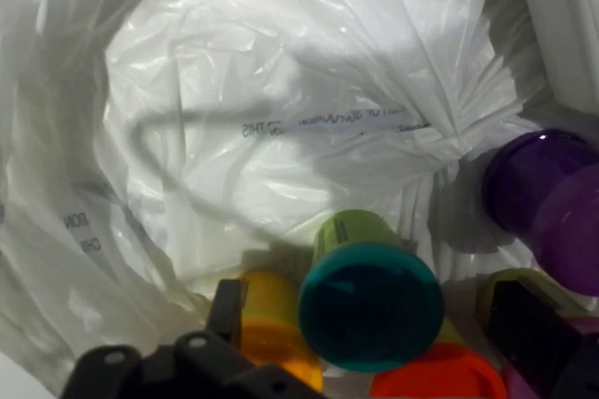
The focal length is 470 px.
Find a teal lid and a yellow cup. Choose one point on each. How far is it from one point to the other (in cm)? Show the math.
Teal lid: at (372, 303), depth ≈ 15.6 cm
Yellow cup: at (273, 344), depth ≈ 16.9 cm
Gap across the image ≈ 3.7 cm
Depth gap = 16.9 - 15.6 = 1.3 cm
Straight-line distance = sqrt(gap across the image^2 + depth gap^2) = sqrt(3.7^2 + 1.3^2) = 3.9 cm
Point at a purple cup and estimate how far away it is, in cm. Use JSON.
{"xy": [592, 209], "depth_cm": 14.8}
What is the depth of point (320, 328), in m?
0.160
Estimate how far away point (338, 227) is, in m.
0.183
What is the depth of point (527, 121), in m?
0.183
